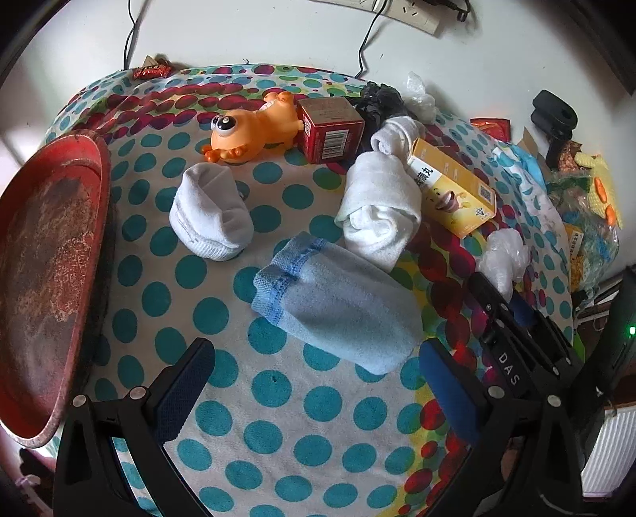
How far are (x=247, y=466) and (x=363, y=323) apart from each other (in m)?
0.122

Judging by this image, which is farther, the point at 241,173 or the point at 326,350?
the point at 241,173

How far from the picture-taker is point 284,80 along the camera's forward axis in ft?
0.802

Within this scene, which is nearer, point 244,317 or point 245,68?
point 244,317

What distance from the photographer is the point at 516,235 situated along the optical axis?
0.531 feet

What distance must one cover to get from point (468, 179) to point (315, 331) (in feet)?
0.548

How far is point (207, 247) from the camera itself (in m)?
0.131

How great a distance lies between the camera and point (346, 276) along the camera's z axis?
0.442ft

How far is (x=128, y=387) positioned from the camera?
117 mm

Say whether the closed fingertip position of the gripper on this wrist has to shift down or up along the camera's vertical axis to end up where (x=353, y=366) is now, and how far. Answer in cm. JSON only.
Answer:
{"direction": "down", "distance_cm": 2.8}

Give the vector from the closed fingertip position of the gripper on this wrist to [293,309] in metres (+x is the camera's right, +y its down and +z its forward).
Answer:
(-0.012, -0.014, -0.002)

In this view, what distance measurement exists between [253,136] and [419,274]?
0.546ft

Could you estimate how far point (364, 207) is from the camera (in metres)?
0.149

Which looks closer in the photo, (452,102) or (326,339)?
(326,339)

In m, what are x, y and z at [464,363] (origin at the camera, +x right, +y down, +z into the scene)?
(0.121, 0.076, 0.163)

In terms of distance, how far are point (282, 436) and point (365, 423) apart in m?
0.056

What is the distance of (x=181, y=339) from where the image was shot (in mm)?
137

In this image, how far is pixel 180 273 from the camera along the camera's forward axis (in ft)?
0.495

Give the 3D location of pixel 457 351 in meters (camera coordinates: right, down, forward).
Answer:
(0.113, 0.065, 0.166)

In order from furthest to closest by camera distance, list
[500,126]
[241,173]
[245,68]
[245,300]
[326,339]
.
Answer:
[500,126] > [245,68] > [241,173] > [245,300] > [326,339]

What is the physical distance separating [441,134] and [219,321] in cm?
33.6

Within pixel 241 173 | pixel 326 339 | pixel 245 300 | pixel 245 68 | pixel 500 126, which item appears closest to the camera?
pixel 326 339

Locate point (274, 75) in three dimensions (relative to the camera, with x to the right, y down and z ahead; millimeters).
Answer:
(-57, -259, 247)

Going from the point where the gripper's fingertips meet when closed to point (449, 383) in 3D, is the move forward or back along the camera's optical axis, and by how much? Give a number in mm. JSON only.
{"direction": "back", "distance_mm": 55}

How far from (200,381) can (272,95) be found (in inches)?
8.47

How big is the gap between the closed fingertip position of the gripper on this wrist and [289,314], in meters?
0.018

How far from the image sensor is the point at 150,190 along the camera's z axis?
6.52 inches
